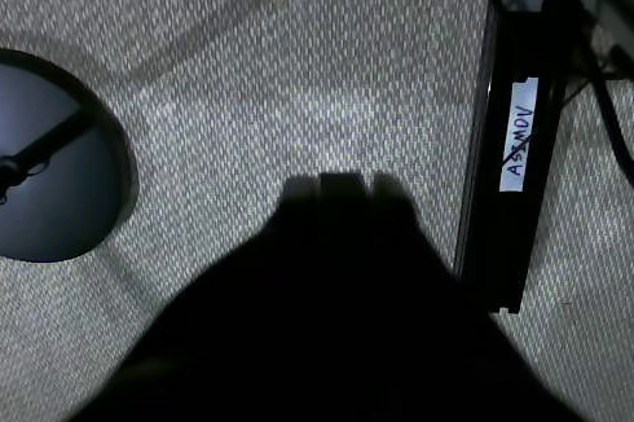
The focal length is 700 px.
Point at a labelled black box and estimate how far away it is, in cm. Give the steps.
Location: (516, 140)
Edge pixels: (472, 142), (550, 158)
Size in the image = √((550 − 472)² + (158 − 142)²) = 80 px
Physical size ≈ 8.0 cm
Depth = focal length × physical size / size in the image = 700 × 8.0 / 80 = 70.0 cm
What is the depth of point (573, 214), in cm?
74.8
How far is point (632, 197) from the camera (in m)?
0.732
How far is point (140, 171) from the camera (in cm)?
77.9
